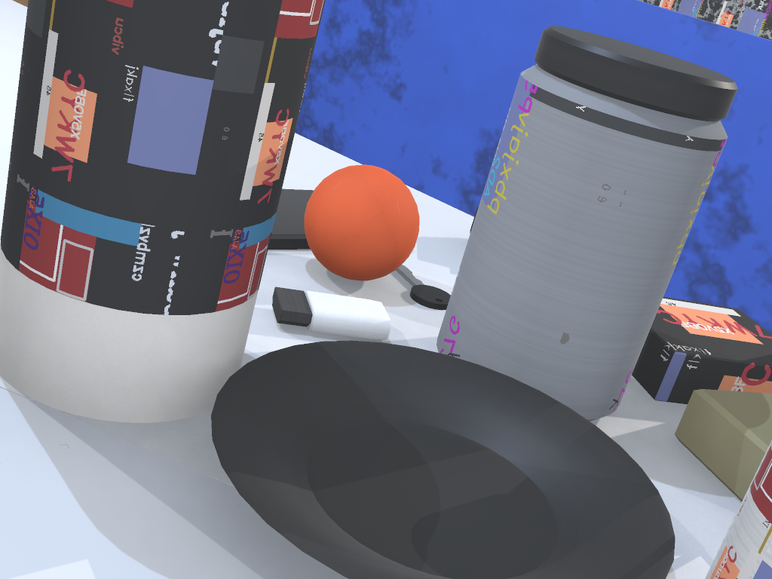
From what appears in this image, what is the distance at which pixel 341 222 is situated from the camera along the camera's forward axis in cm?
44.0

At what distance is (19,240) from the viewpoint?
29.5 cm

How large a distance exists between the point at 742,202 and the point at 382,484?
2.072 feet

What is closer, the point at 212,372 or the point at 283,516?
the point at 283,516

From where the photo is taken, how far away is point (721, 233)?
2.793 ft

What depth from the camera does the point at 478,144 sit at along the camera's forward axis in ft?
3.23

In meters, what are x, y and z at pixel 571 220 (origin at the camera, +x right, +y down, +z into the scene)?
(0.068, -0.025, 0.350)

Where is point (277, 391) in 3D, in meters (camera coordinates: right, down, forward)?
(-0.037, 0.035, 0.324)

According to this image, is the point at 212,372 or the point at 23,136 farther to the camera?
the point at 212,372

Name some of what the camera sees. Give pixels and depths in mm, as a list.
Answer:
- plate (433, 469): 323 mm
- key (424, 292): 474 mm

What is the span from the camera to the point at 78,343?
0.30 m

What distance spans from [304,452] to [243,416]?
0.081ft

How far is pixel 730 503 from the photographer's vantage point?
1.196 ft

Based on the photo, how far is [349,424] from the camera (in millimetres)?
336

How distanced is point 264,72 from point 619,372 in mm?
192

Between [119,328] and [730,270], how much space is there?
68.2 cm

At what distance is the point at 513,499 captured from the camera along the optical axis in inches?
12.56

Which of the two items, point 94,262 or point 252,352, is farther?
point 252,352
